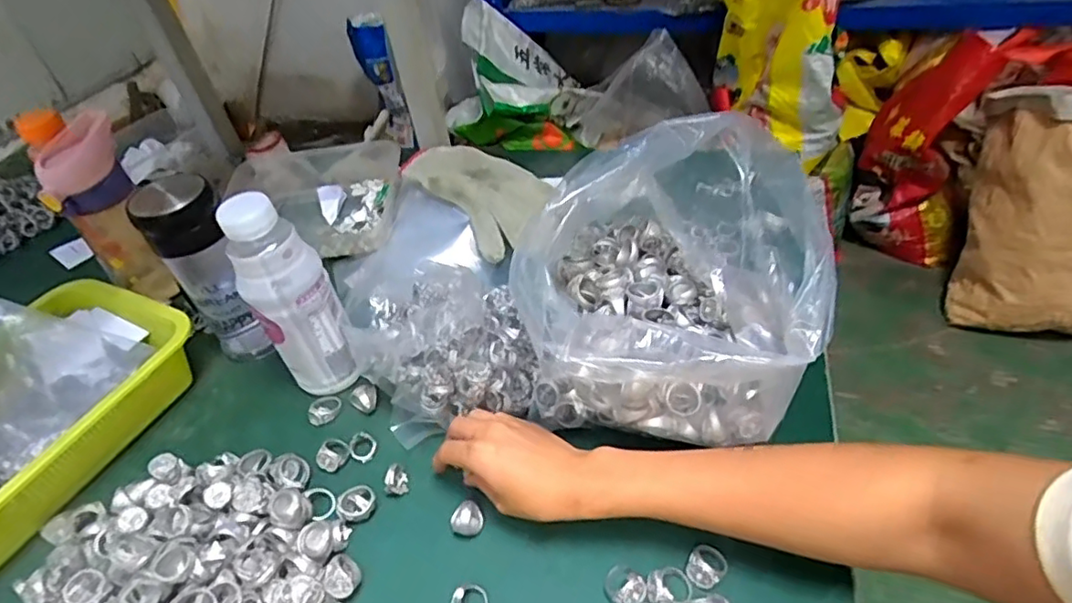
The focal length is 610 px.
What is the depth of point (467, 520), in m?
0.443
